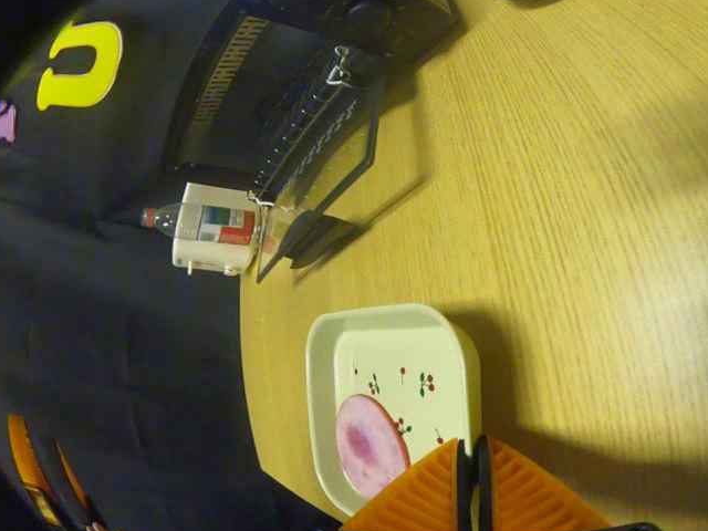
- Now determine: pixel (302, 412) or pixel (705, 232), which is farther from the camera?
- Pixel (302, 412)
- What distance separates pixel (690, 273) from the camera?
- 8.1 centimetres
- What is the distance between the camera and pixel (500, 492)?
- 8.1 centimetres
